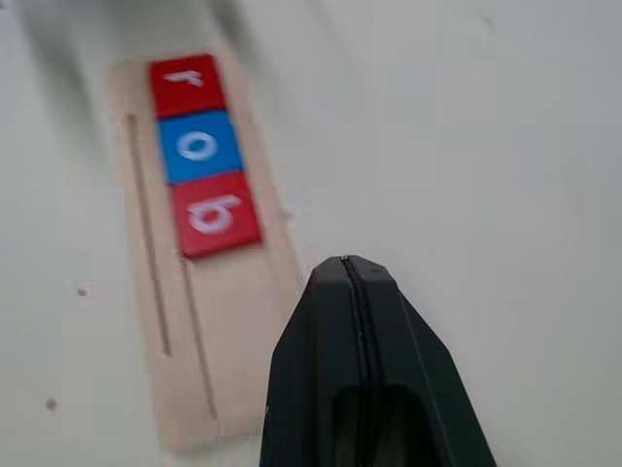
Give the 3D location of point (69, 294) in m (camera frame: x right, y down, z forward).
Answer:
(-0.087, 0.022, 0.140)

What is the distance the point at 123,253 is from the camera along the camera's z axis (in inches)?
5.70

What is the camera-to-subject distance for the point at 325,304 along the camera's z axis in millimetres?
72

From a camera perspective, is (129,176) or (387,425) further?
(129,176)

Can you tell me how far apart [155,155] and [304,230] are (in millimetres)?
68

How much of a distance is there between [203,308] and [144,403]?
0.036 m

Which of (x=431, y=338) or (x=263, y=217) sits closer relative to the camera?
(x=431, y=338)

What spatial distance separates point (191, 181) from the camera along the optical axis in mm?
144

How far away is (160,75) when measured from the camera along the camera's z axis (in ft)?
0.537

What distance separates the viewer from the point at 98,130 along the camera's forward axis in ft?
0.540

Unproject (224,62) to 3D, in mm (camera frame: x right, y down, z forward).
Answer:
(-39, -81, 182)

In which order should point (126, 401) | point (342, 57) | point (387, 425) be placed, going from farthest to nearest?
1. point (342, 57)
2. point (126, 401)
3. point (387, 425)

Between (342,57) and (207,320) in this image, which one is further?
(342,57)

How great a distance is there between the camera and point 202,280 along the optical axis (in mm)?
139

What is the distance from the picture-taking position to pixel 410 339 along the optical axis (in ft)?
0.216

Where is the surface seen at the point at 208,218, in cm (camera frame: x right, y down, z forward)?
(-3.5, -0.5, 14.0)

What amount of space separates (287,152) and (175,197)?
0.173 ft

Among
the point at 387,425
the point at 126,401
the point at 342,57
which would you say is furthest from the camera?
the point at 342,57

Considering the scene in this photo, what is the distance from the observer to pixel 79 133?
6.47 inches

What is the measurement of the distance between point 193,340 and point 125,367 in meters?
0.025

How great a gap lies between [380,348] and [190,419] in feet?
0.291

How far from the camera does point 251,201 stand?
0.146m

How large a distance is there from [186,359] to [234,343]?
17mm
